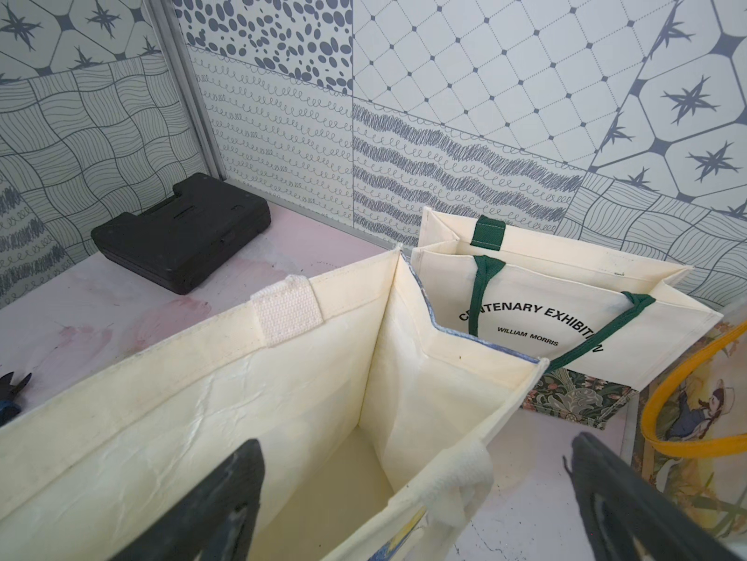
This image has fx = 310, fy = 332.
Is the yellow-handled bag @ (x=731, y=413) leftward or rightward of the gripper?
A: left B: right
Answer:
B: right
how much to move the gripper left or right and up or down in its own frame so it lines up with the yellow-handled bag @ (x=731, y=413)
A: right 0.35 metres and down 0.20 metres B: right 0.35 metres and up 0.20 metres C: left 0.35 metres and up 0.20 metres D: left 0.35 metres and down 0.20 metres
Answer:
A: right 0.35 metres and down 0.20 metres
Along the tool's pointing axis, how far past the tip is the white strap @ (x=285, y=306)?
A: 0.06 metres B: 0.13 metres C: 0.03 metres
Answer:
B: 0.13 metres
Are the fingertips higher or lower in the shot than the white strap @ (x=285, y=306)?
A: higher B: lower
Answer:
B: lower
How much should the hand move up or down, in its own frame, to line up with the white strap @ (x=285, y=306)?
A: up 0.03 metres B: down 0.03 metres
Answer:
B: down 0.03 metres
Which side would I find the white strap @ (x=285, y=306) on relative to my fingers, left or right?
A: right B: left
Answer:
B: left
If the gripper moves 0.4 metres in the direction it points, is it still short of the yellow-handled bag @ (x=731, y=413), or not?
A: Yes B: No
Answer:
B: No
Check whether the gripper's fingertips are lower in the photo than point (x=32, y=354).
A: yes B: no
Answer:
A: yes
